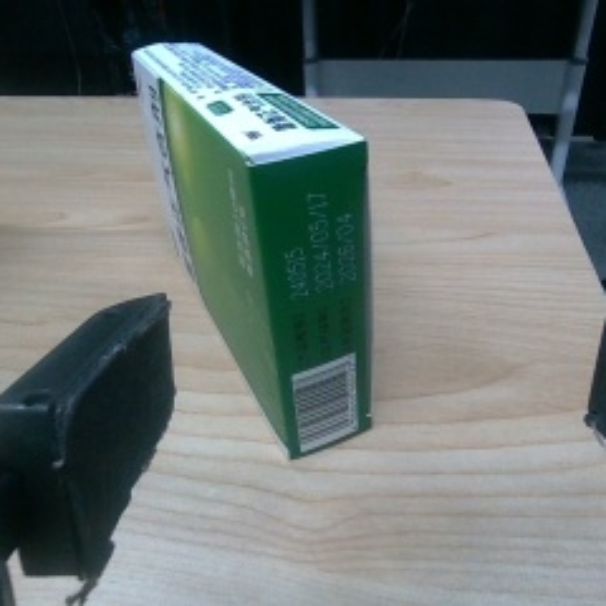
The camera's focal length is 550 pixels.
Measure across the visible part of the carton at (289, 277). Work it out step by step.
True size ≈ 11.5 cm
Edge pixels: (241, 70), (329, 446)
Apparent size = √((329 - 241)² + (446 - 70)²) = 386 px
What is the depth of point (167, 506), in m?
0.151
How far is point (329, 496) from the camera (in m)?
0.152
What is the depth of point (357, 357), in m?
0.150
